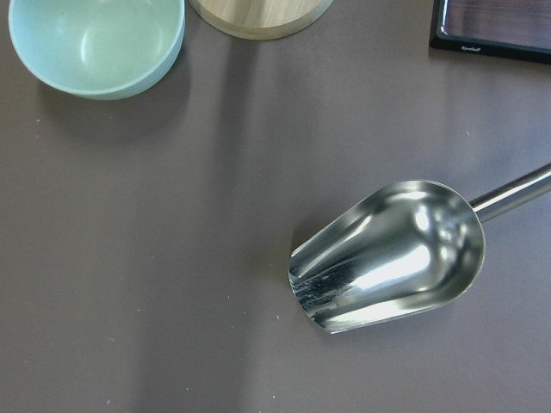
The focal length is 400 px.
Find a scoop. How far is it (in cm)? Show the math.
Location: (392, 259)
Endpoints: (408, 180), (441, 305)
Size in the image = sqrt((441 - 408)^2 + (305 - 180)^2) = 129 px
True size: about 9.4 cm
Distance from the camera = focal length * true size / size in the image = 400 * 9.4 / 129 = 29.1 cm
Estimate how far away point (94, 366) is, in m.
0.32
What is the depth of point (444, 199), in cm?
29.2
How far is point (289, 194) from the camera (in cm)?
33.7
